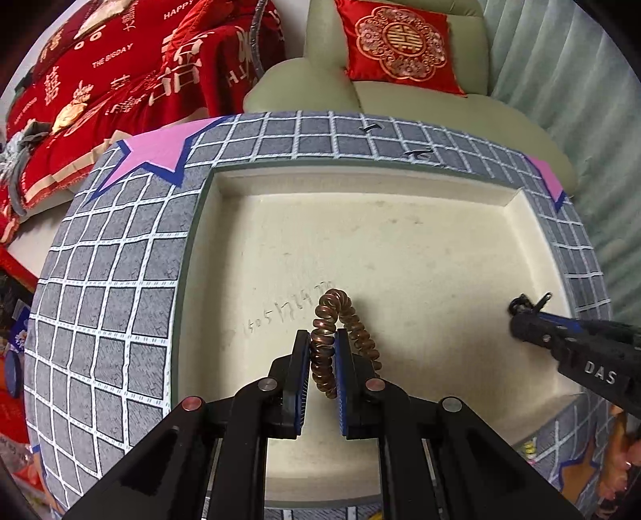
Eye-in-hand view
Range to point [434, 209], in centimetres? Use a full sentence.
The camera sees point [434, 209] at a depth of 19.3 cm.
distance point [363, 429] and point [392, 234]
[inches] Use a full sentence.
Taking depth into account, point [363, 429] and point [392, 234] are 5.7 in apart.
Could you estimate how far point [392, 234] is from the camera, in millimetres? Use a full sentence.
Point [392, 234] has a depth from the camera of 178 mm.
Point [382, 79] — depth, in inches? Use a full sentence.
Point [382, 79] appears at a camera distance of 22.0 in.
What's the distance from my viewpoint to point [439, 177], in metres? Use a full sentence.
Relative to the camera, point [439, 177] sits at a depth of 0.177 m.
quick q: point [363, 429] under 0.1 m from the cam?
Yep
